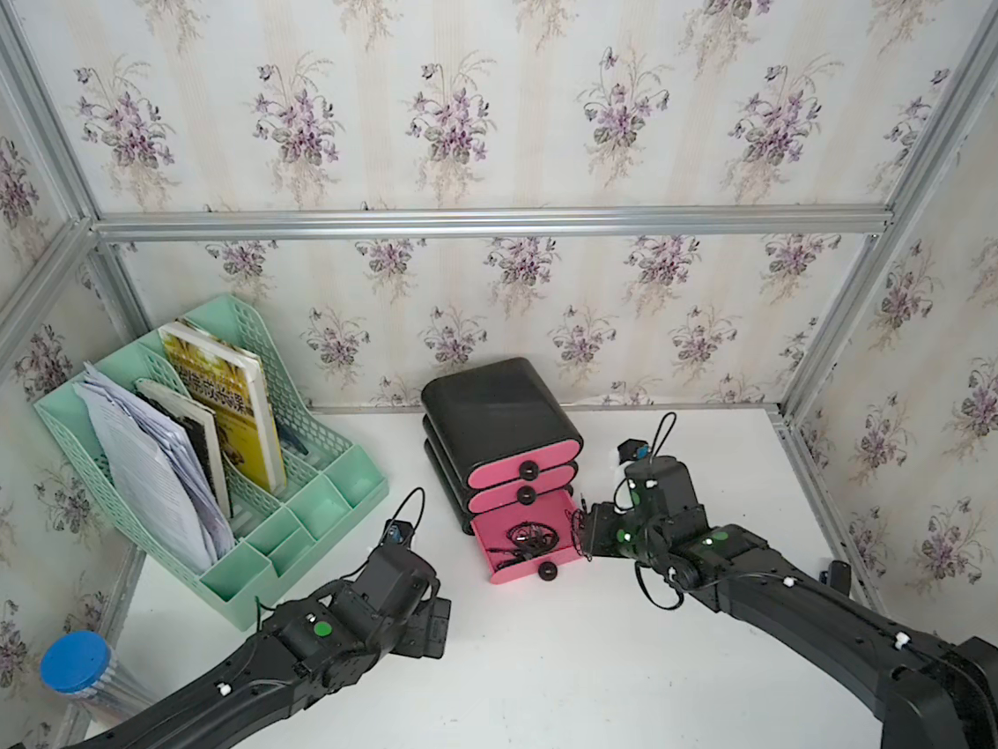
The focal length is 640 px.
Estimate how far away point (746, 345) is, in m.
1.185
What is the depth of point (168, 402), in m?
0.949
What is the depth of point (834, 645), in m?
0.502
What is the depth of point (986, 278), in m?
0.831
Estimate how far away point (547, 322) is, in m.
1.139
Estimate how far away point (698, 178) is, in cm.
94.5
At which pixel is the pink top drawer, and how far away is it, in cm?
(492, 475), 93.0 cm
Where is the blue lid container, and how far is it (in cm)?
(90, 673), 70.2 cm
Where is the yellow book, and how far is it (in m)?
(233, 381), 0.922 m
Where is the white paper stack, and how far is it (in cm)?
(169, 492), 86.2 cm
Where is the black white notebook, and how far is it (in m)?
(199, 423), 0.921 m
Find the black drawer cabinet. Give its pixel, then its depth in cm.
(476, 414), 99.7 cm
